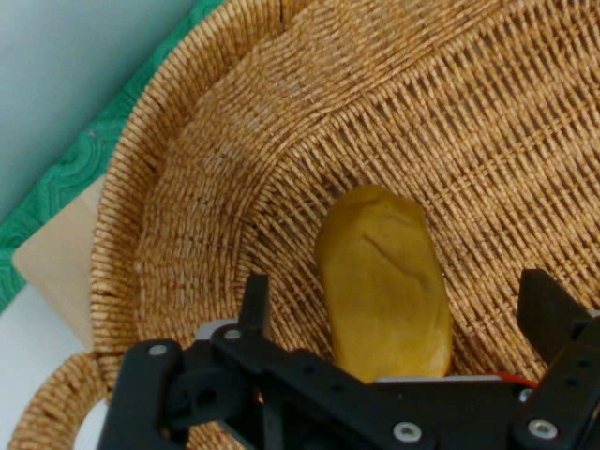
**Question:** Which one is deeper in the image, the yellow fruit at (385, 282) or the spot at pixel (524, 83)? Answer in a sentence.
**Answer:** The more distant is the spot at pixel (524, 83).

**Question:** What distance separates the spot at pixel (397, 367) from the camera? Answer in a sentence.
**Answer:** It's about 213 mm away.

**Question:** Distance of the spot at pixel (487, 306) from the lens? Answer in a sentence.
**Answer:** The camera is 267 mm from the spot at pixel (487, 306).

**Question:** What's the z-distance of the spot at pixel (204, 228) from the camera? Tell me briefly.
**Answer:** Close to 262 mm.

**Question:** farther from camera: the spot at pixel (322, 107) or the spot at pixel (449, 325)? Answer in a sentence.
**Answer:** The spot at pixel (322, 107) sits farther back.

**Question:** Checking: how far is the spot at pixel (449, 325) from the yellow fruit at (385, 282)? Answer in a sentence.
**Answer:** It's about 29 mm.

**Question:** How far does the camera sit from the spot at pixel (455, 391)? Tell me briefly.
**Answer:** 117 mm.

